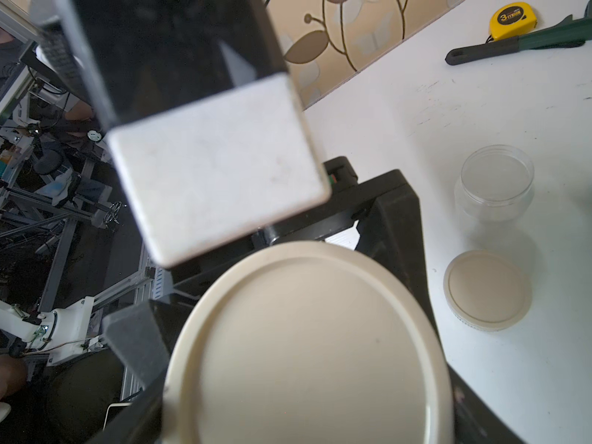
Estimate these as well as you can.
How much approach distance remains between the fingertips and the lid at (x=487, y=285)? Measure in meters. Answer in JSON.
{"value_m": 0.150}
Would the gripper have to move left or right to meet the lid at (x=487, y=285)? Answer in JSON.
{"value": "right"}
